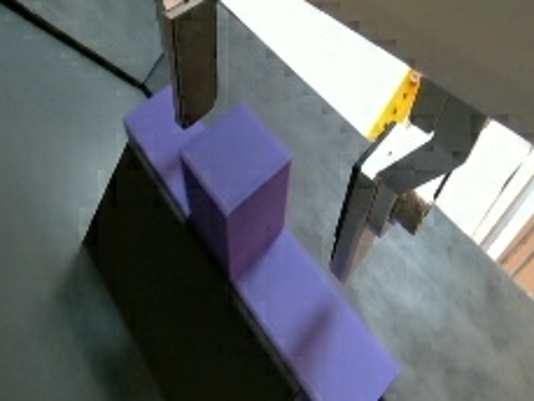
Query: Does the purple block at column 236, row 171 surpass 0.031 metres in width?
Result: Yes.
Query: How far into the scene is the wide violet-purple bridge-like block at column 234, row 190, counting from the camera?
Result: ~0.127 metres.
Query: What distance is the purple block at column 236, row 171 from the camera at?
Result: ~0.130 metres.
